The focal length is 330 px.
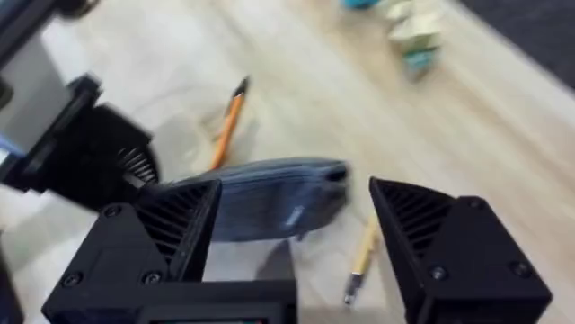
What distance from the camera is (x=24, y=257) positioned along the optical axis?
413mm

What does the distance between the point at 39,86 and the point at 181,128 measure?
9.38 inches

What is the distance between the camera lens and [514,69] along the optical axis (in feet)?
1.455

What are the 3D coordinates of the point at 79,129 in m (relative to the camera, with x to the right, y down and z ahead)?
(-0.175, -0.023, 0.271)

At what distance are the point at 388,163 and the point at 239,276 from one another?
226mm

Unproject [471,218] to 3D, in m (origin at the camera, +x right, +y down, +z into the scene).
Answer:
(0.071, 0.024, 0.130)

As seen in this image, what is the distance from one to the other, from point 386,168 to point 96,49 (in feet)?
1.585

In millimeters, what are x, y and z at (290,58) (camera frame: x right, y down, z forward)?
(-1, -146, 483)

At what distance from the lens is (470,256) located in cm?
11.4

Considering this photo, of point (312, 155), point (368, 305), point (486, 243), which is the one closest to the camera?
point (486, 243)

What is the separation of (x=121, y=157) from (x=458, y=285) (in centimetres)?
29.2

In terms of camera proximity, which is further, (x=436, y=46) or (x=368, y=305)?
(x=436, y=46)

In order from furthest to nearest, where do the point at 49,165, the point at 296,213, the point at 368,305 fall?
1. the point at 368,305
2. the point at 296,213
3. the point at 49,165

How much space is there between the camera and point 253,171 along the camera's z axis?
322mm

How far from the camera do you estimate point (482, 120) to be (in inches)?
16.60

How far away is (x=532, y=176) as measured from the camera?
1.282 feet

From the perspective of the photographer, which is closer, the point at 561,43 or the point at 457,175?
the point at 457,175

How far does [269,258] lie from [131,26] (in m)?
0.432

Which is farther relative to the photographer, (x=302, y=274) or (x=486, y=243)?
(x=302, y=274)

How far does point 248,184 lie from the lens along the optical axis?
318mm

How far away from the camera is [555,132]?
1.335ft

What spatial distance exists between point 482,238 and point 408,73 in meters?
0.367

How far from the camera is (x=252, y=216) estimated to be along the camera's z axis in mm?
330
